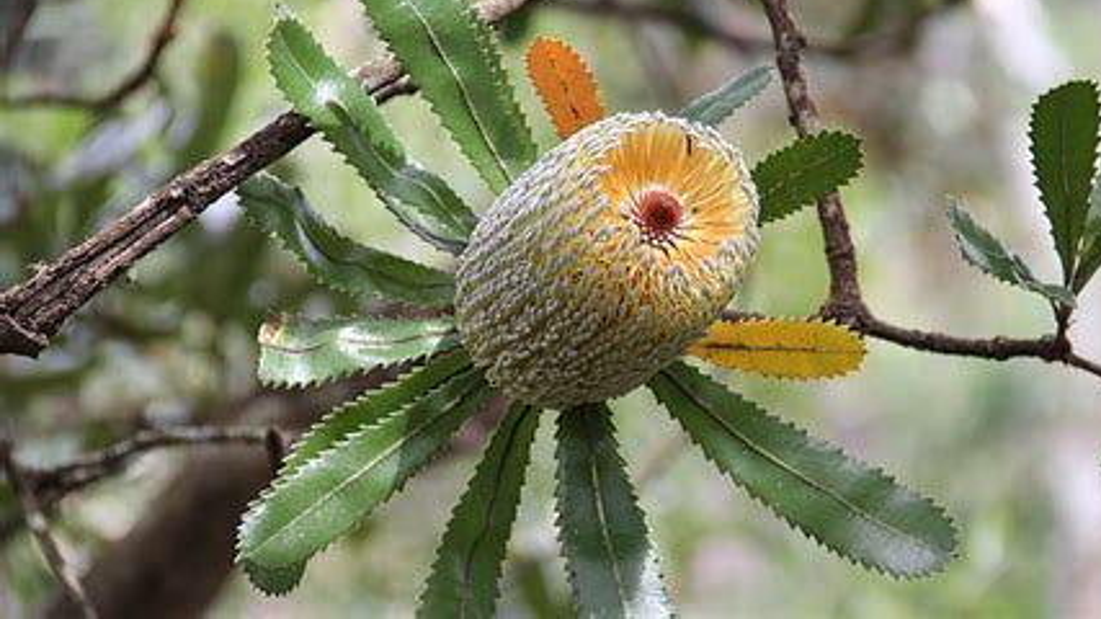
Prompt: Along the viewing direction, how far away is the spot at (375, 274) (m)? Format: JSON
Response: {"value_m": 0.719}

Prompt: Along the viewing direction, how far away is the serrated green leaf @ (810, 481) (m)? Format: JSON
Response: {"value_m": 0.686}

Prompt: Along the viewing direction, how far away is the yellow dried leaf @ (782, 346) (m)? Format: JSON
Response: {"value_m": 0.689}

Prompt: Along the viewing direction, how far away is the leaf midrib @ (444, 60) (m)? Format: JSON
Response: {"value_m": 0.705}

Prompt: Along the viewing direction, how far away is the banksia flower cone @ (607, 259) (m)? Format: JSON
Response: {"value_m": 0.639}

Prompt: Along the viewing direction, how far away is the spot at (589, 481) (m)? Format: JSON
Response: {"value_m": 0.695}

